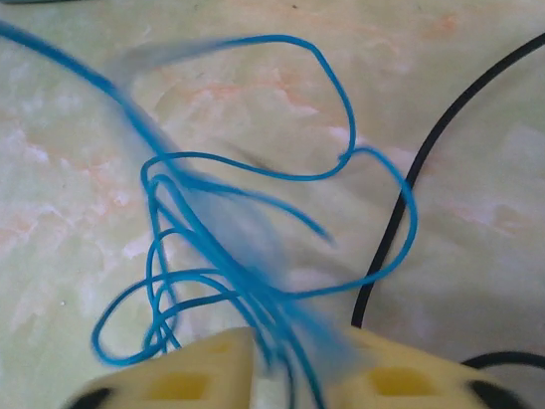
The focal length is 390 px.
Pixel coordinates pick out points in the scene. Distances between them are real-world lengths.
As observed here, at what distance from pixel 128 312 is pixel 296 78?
0.374 ft

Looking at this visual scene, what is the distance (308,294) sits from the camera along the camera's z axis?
5.12 inches

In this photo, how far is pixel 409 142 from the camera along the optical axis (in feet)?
0.44

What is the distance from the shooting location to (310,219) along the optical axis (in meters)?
0.14

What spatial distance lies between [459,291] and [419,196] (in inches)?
1.27

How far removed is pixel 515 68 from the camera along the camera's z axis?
0.428ft

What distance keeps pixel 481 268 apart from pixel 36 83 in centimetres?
23.1

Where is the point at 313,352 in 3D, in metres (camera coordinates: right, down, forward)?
(0.013, 0.046, 0.121)

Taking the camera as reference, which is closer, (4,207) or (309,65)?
(309,65)

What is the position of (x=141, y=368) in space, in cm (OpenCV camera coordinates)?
(-2.4, 3.0, 7.3)

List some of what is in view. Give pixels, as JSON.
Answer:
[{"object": "blue cable", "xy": [351, 117]}]

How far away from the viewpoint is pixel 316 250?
0.13 m

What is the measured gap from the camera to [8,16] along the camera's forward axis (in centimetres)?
24.1

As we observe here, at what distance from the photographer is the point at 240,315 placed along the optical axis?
13.5cm

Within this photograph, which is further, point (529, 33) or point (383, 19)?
point (383, 19)

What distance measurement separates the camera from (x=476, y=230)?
119 millimetres

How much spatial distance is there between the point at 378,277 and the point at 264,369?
0.05 m

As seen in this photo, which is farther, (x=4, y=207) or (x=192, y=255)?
(x=4, y=207)
